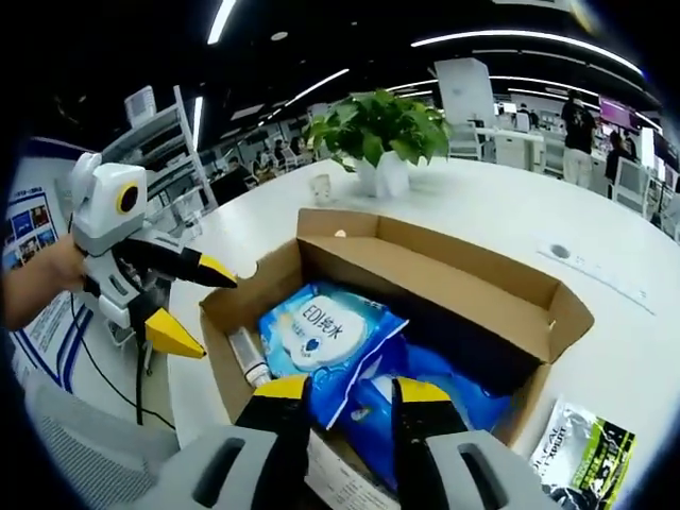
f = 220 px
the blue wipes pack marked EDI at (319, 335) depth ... 20 cm
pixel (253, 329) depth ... 28 cm
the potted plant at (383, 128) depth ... 43 cm
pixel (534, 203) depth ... 40 cm
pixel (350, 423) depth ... 13 cm
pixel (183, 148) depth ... 247 cm
